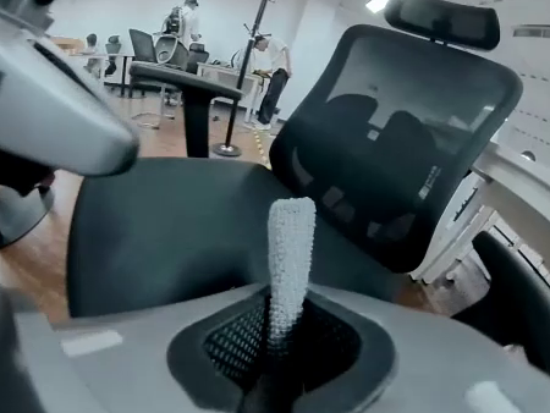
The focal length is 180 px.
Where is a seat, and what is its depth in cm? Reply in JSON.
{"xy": [171, 211], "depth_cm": 24.2}
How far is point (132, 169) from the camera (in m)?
0.27
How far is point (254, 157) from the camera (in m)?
1.72
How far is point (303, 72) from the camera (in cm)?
310.2
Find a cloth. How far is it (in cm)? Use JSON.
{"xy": [291, 243], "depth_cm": 9.1}
